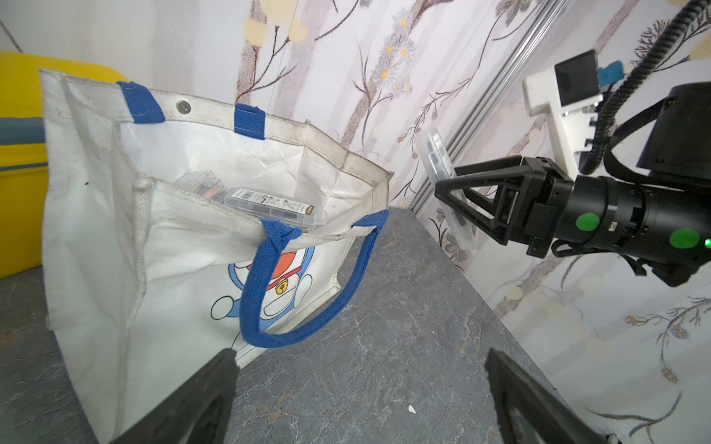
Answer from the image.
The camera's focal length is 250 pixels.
Prompt: How distant is the blue handle at (261, 292) from pixel (353, 391)? Use a full sentence.
Response: As the crow flies, pixel (353, 391) to the blue handle at (261, 292) is 233 mm.

Prompt: How distant is pixel (284, 182) from pixel (398, 207)? Use a full sentence.
Response: As the crow flies, pixel (398, 207) to pixel (284, 182) is 603 mm.

Prompt: How distant is pixel (214, 86) from pixel (628, 349)? Use a full sentence.
Response: As the crow flies, pixel (628, 349) to pixel (214, 86) is 968 mm.

Prompt: How distant is pixel (539, 392) from pixel (280, 156)? Use a full sentence.
Response: As the crow flies, pixel (280, 156) to pixel (539, 392) is 338 mm.

